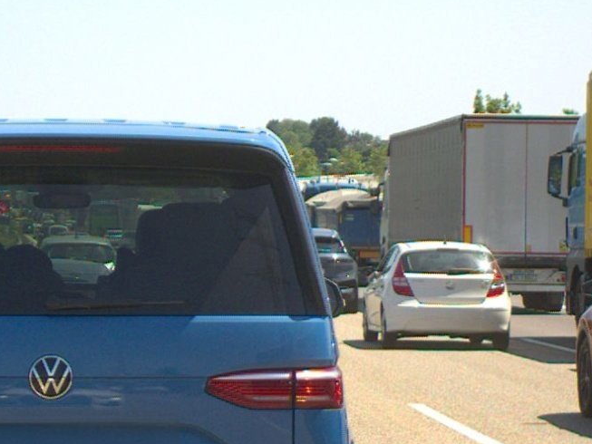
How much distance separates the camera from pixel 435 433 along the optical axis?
2407cm

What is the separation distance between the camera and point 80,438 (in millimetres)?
9169

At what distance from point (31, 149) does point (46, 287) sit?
0.42 m

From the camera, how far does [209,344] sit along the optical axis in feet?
30.1

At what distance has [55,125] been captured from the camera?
9.76 meters

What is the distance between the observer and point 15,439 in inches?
361

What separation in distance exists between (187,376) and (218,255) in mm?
365

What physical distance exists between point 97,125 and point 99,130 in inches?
5.8

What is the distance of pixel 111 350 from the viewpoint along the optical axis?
9.12m

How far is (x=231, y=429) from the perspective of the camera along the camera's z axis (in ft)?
30.2

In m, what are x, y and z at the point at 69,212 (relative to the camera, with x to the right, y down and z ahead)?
(-0.67, -0.03, 9.22)

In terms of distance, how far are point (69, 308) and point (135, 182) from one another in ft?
1.42

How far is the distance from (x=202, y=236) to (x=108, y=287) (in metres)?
0.36

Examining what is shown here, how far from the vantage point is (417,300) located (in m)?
42.5

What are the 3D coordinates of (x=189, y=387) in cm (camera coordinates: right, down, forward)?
(-32, 49, 919)

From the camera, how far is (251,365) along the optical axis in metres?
9.21

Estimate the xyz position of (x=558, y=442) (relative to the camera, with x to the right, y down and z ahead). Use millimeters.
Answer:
(1957, 1634, 23233)

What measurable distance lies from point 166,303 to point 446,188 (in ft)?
199
